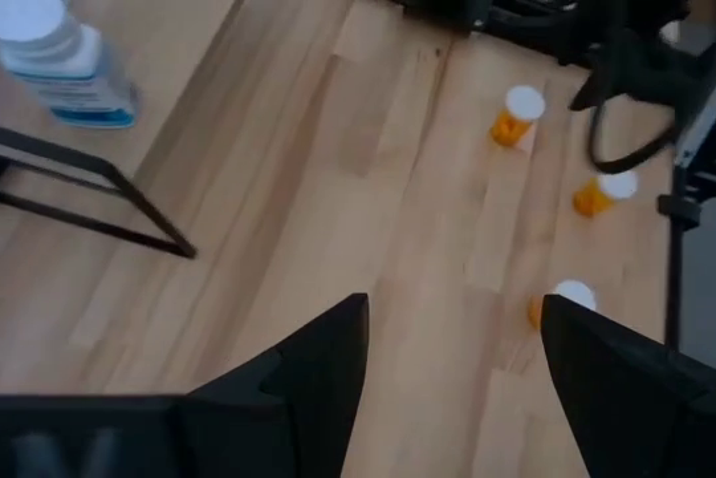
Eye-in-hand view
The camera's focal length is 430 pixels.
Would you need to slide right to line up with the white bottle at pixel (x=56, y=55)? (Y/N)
N
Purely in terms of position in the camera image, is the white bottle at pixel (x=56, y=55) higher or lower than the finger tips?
higher
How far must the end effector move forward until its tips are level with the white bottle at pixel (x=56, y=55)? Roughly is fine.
16 cm
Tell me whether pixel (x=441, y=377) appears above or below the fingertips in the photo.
below
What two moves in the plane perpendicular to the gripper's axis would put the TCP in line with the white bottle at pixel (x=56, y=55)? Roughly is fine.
22 cm to the left, 7 cm up
